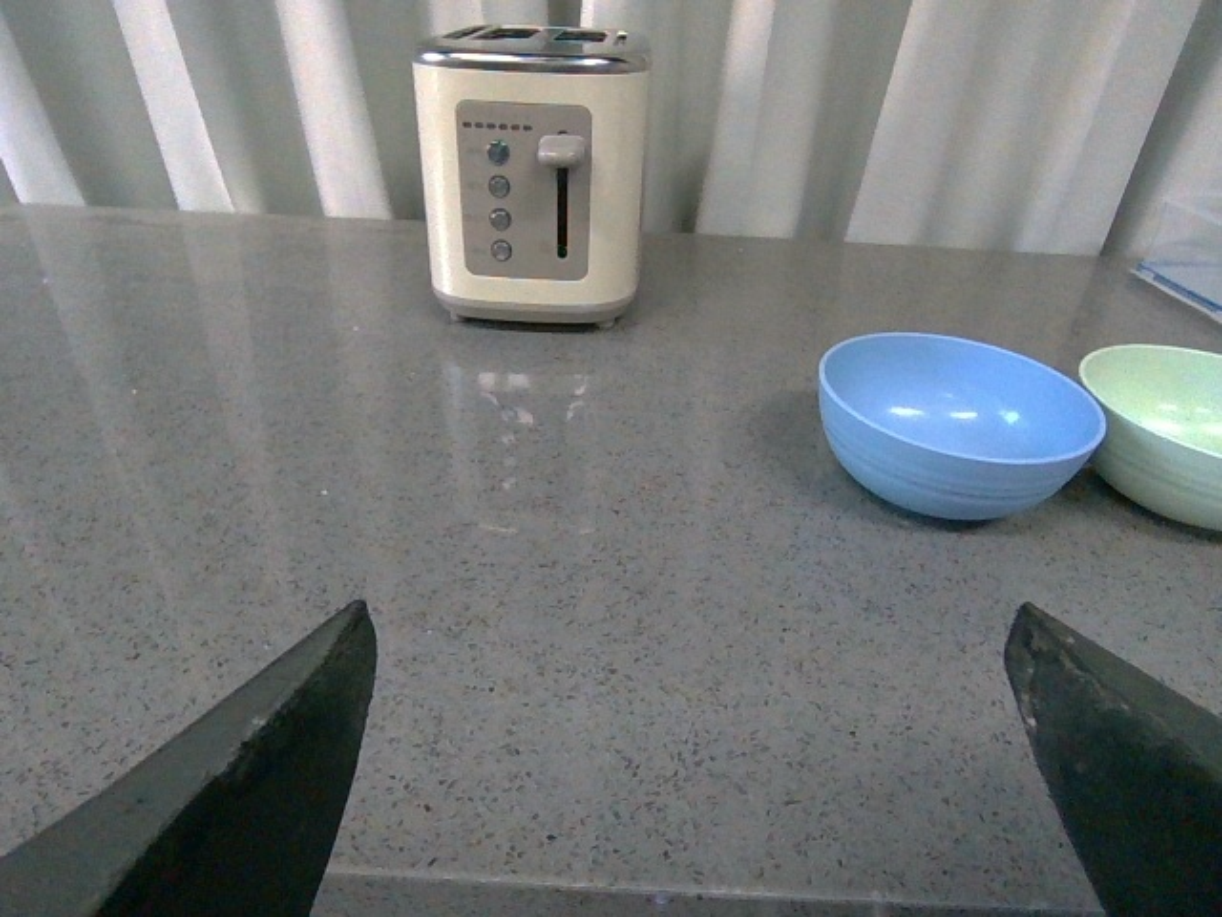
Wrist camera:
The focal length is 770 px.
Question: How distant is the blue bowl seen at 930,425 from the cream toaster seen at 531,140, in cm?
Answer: 29 cm

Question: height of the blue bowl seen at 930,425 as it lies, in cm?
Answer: 6 cm

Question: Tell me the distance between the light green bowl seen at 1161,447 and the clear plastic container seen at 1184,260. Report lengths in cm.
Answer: 54 cm

